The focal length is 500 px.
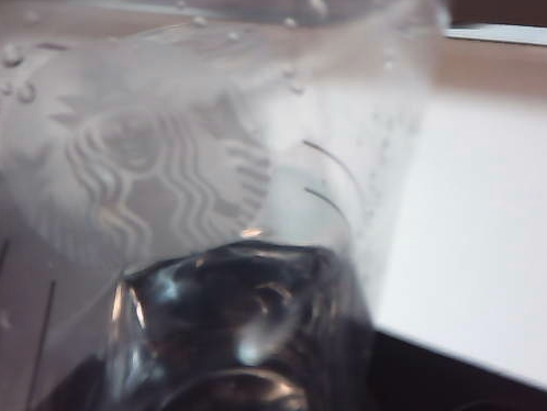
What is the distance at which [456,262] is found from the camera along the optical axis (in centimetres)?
27.8

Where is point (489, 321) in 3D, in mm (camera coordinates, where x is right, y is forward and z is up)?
(104, 247, -56)

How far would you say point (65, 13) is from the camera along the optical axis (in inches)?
10.81

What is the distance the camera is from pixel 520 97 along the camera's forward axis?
397mm

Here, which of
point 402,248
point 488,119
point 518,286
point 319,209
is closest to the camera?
point 319,209

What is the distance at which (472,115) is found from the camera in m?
0.386

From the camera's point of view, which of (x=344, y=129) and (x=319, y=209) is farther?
(x=344, y=129)

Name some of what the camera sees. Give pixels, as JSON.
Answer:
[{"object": "coffee cup", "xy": [174, 171]}]

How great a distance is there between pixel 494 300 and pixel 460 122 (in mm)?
171

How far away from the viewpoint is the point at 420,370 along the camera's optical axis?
0.228 metres

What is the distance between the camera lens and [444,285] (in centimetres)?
26.7

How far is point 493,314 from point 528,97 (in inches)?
8.76

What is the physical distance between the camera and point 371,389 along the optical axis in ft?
0.735

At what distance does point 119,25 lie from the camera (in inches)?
10.61

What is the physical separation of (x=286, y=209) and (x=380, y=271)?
0.099 meters

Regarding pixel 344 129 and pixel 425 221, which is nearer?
pixel 344 129

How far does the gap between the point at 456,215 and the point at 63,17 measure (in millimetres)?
255

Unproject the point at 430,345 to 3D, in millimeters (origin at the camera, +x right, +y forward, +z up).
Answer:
(74, 241, -66)
